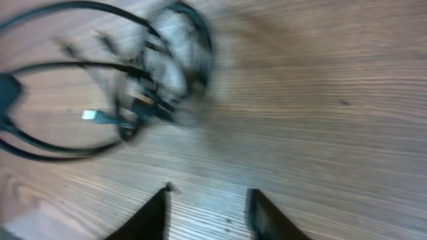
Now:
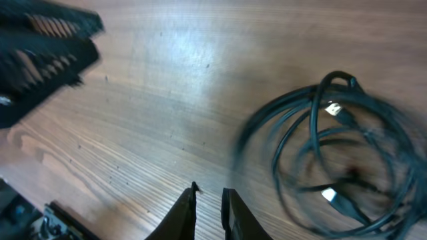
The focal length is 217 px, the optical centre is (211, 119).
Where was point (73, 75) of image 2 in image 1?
moved
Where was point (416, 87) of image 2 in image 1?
[380, 24]
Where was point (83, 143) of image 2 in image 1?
[67, 182]
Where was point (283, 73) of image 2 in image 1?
[228, 54]
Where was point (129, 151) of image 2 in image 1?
[107, 179]
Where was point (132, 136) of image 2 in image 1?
[106, 163]
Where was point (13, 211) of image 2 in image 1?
out of view
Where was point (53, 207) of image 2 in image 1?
out of view
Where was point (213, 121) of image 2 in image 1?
[174, 128]
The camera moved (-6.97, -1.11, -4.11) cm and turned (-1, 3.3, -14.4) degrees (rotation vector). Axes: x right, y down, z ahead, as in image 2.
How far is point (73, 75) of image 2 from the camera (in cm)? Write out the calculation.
Same point in image 1: it moved, so can't triangulate
Depth by eye: about 14.8 cm
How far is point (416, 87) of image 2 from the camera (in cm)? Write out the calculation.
Same point in image 1: (380, 24)
Lens distortion: small
With the camera's turn undone = (380, 24) rotated by (1, -3.3, 14.4) degrees = (379, 66)
Parallax in x = 379 - 416 = -37 px
Pixels from centre = 379 - 211 = 168 px
Depth = (focal length * move right - pixels from centre * move ahead) / parallax = (217 * (-6.97) - 168 * (-4.11)) / (-37) = (-1512.49 - (-690.48)) / (-37) = -822.01 / (-37) = 22.2 cm
